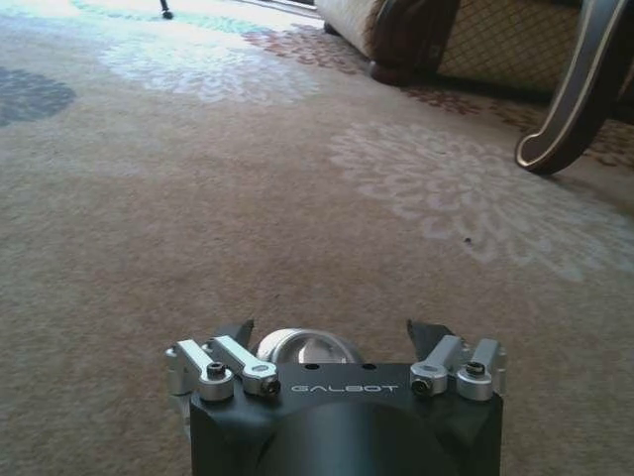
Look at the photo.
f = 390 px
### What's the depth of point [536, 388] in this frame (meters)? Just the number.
0.274

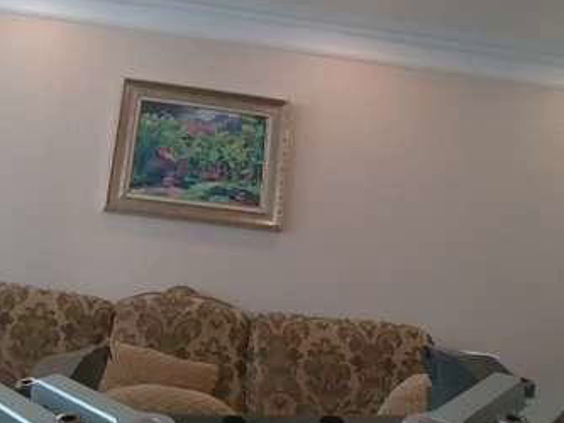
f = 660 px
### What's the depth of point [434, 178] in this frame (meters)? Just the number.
3.236

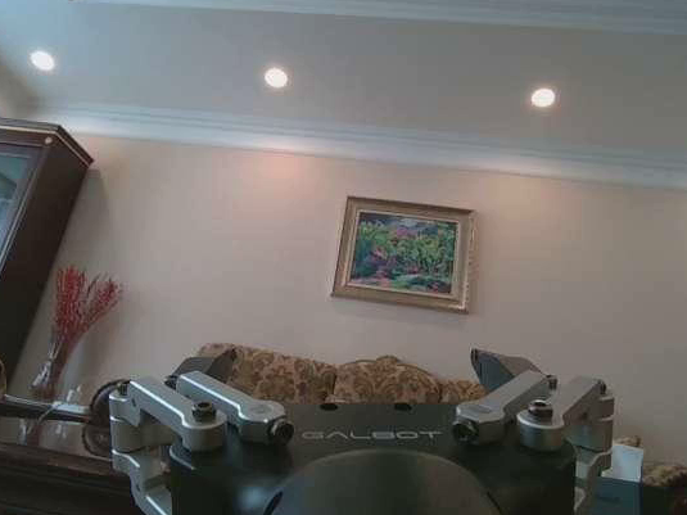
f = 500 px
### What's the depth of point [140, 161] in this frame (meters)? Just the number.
3.357

